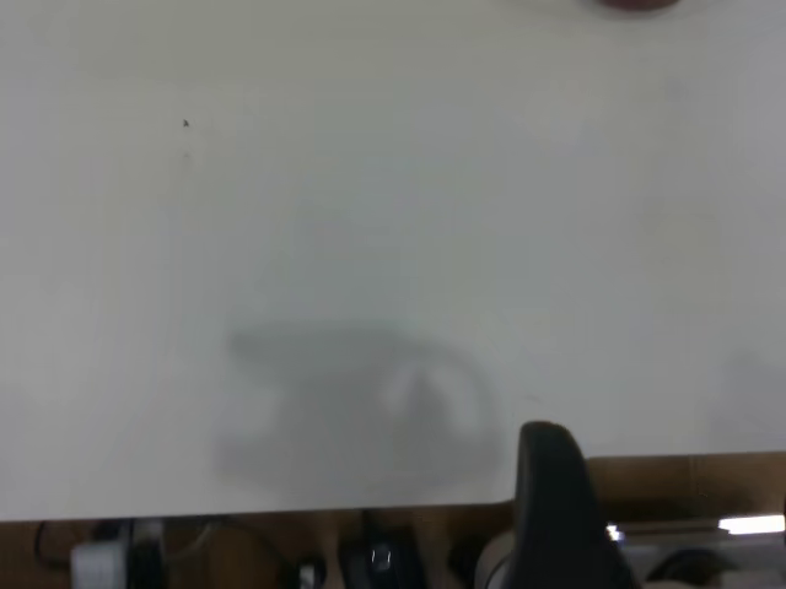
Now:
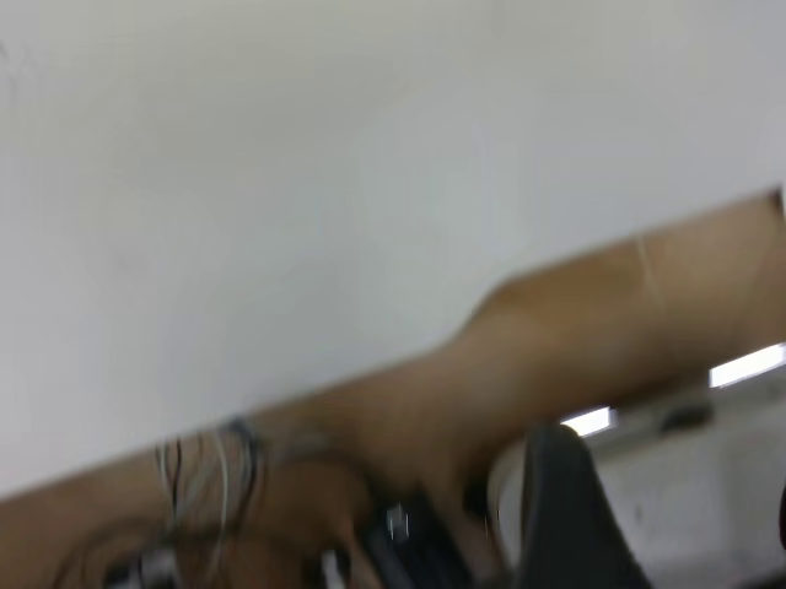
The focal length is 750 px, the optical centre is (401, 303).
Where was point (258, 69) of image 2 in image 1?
[411, 187]
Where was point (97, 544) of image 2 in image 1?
hidden
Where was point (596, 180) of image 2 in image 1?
[697, 381]
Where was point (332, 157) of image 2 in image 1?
[455, 287]
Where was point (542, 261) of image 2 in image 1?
[623, 442]
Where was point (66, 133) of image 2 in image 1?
[220, 197]
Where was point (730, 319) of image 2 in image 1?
[755, 456]
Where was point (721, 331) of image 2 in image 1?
[743, 465]
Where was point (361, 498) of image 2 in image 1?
[352, 522]
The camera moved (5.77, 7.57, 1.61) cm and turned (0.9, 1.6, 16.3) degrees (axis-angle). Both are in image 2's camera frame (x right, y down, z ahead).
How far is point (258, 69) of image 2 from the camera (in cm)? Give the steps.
In image 1: (411, 187)
Lens distortion: small
With the camera's turn undone = (411, 187) rotated by (-0.9, -1.6, -16.3) degrees = (359, 204)
Parallax in y = 204 - 69 = 135 px
Pixels from centre = 204 - 303 = -99 px
Depth = (focal length · move down - pixels from centre · move ahead) / parallax = (750 · 7.57 - (-99) · 1.61) / 135 = (5677.5 - (-159.39)) / 135 = 5836.89 / 135 = 43.2 cm
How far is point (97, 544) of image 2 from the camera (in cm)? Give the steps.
In image 1: hidden, so can't triangulate
Estimated depth ≈ 114.9 cm
